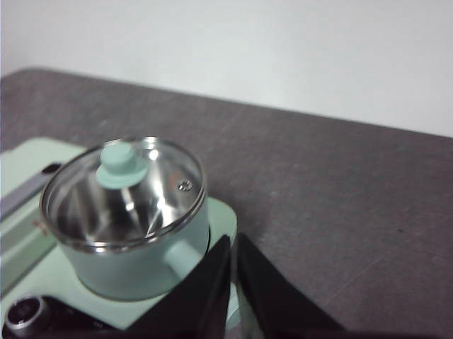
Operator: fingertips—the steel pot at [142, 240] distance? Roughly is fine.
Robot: 17 cm
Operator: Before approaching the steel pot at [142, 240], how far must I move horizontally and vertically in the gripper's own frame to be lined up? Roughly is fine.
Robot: left by 8 cm / down by 8 cm
